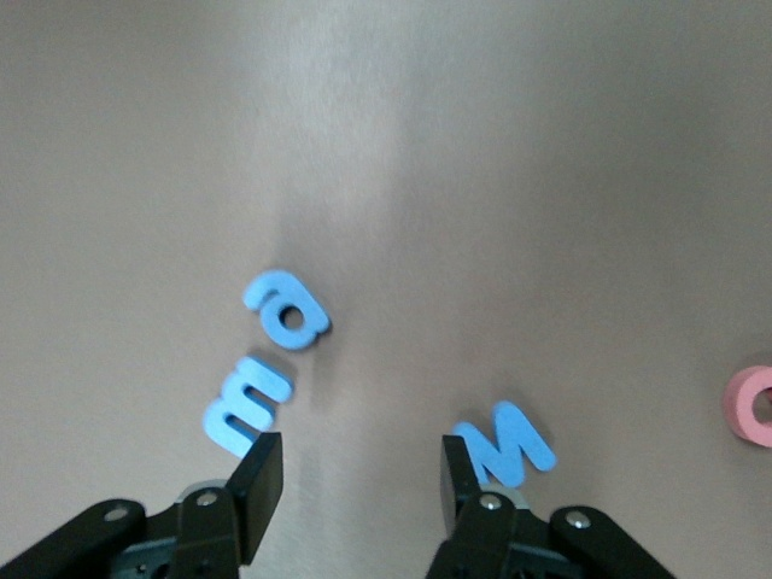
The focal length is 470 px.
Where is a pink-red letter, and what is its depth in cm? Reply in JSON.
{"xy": [750, 404], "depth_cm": 19.0}
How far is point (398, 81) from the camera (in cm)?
19.7
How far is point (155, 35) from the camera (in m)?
0.196
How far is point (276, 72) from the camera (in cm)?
19.7
